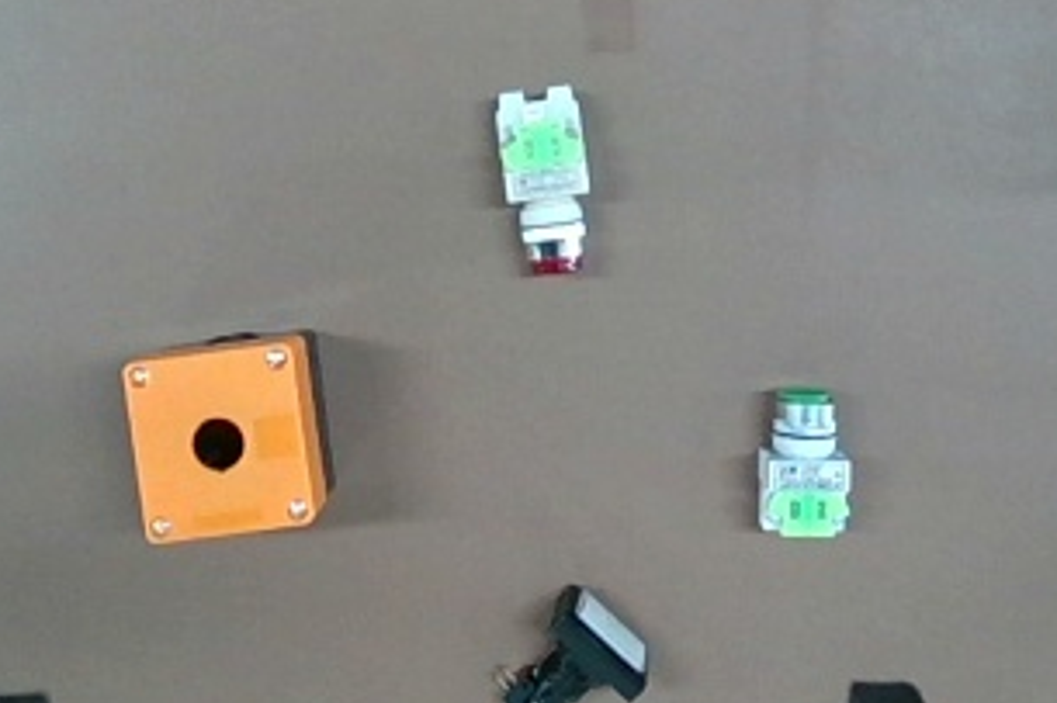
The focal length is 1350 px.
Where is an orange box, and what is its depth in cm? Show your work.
Position in the image: (230, 413)
Endpoints: (132, 449), (324, 424)
Size in the image = sqrt((324 - 132)**2 + (449 - 424)**2) = 194 px
Physical size ~ 8.0 cm
Distance = focal length * physical size / size in the image = 1350 * 8.0 / 194 = 55.7 cm
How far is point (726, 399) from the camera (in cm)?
62.1
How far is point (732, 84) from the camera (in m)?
0.618
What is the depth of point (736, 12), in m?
0.617
